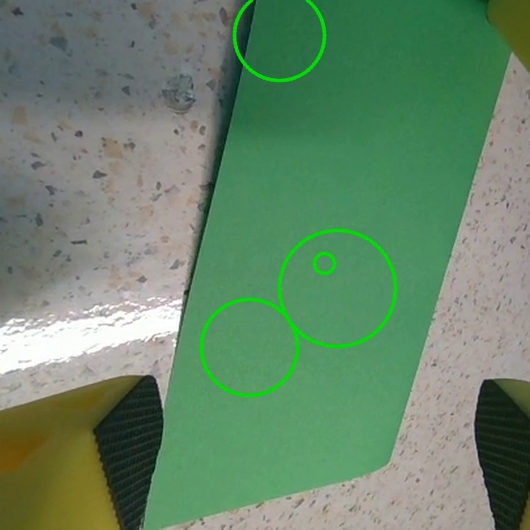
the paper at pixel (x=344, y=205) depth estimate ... 0.151 m.
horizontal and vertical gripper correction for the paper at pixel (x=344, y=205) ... Right: 0.007 m; up: 0.007 m.
